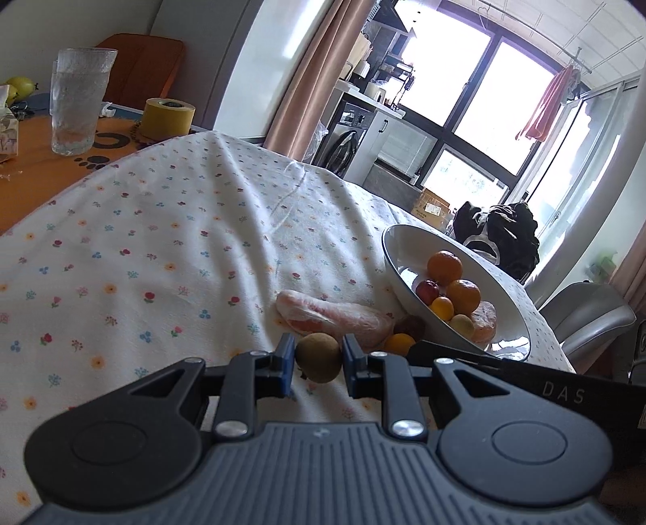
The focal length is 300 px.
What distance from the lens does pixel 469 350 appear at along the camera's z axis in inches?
8.29

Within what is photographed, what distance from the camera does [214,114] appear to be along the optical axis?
0.813 m

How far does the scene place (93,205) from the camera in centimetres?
19.5

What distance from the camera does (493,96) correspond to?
6.776ft

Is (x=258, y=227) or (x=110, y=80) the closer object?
(x=258, y=227)

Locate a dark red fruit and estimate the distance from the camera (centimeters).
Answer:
(410,326), 22.9 centimeters

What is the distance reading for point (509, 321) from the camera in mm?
306

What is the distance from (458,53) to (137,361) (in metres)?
3.178

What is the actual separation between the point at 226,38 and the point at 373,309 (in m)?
0.926

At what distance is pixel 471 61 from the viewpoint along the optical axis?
80.33 inches

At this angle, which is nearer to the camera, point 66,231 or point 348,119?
point 66,231

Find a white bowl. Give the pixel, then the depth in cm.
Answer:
[404, 250], 33.3 cm

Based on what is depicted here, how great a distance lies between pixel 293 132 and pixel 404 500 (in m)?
1.273

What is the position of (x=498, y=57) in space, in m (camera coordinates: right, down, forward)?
(1.653, -1.958, 1.876)

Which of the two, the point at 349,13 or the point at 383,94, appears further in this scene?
the point at 383,94

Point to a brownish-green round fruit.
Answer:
[317, 358]

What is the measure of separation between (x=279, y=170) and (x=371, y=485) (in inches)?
17.22

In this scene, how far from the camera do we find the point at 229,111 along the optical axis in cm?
85.4

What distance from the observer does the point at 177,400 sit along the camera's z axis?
0.218 feet

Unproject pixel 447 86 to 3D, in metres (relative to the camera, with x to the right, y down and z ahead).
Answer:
(1.214, -1.724, 2.266)

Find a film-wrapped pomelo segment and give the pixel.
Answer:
(335,319)

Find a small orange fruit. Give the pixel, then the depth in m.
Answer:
(399, 344), 0.206 m
